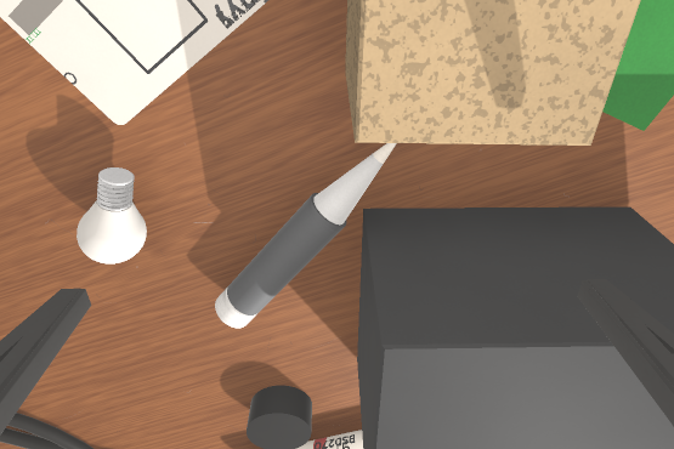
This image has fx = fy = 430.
The box at [492, 16] is how far from the camera, in cm? Number only.
Answer: 8.2
To reach the cap at [279, 419], how far do I go left or right, up or down, forward or back, in cm? Number only. Count right and down and forward as positive.
Answer: (-2.9, 14.8, 7.1)
You're trying to reach the marker at [296, 243]. Move left or right?
Answer: left
Are the gripper and the cube at [658, 57] aligned to within 4 cm?
Answer: no
sideways move needed to align with the point at [122, 268], in cm? Number only. Use signs: + is right.
Answer: -9.5
Is the box at [519, 345] or the bulb at [112, 220] nearer my end effector?
Answer: box
how far forward must the claw go to be level with the point at [621, 216]
[cm] Number only.
Answer: 7.7
